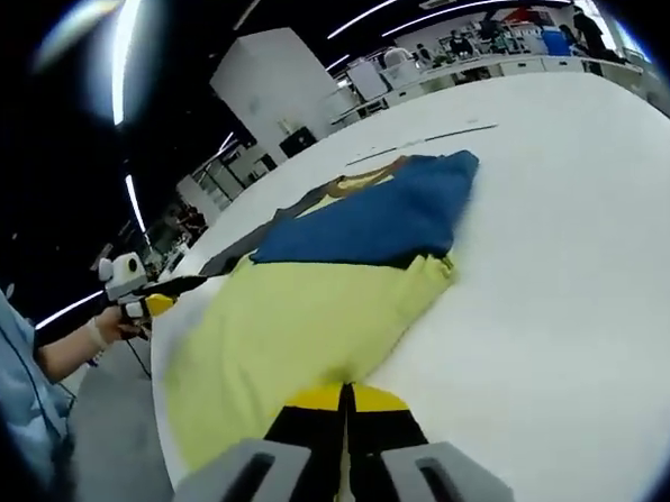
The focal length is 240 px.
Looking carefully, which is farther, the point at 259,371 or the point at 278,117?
the point at 278,117

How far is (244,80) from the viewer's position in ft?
7.601

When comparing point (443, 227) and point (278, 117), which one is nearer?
point (443, 227)

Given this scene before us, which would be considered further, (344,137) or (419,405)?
(344,137)

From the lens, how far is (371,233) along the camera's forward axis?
7.93 inches

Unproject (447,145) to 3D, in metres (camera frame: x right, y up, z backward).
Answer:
(0.146, 0.143, -0.265)

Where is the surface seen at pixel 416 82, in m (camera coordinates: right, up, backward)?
(0.694, 1.521, -1.623)

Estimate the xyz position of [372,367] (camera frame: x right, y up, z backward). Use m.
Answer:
(0.020, -0.062, -0.113)

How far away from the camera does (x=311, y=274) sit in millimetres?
214

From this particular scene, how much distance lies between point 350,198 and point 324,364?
8.04 inches

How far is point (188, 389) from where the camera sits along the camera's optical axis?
0.676ft

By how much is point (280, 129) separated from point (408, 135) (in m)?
2.811

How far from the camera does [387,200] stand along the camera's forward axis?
8.82 inches

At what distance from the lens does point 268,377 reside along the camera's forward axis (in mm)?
148

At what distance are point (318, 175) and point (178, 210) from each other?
228.81 inches

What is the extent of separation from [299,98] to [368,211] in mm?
2881

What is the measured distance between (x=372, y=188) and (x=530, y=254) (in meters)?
0.193

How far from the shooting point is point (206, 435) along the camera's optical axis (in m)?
0.137

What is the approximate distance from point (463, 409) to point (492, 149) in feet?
0.812

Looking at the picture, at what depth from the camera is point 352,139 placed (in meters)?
0.627

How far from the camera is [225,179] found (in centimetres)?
531.8

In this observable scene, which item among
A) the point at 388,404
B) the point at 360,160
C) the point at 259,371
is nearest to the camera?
the point at 388,404

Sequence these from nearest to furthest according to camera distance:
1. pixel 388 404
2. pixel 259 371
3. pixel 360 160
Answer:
pixel 388 404
pixel 259 371
pixel 360 160
